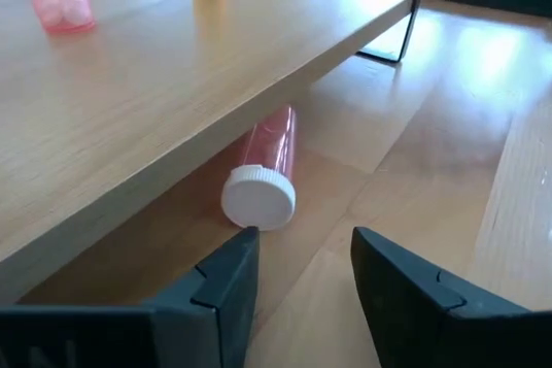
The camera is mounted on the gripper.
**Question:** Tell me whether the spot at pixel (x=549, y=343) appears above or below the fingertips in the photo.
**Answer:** below

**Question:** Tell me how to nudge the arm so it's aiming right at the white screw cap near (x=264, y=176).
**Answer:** left: 14 mm and up: 17 mm

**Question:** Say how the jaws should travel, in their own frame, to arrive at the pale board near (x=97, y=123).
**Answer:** left: 68 mm, up: 38 mm and forward: 12 mm

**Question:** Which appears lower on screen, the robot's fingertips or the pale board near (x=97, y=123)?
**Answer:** the robot's fingertips

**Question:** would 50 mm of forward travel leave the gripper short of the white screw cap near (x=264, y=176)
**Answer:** no

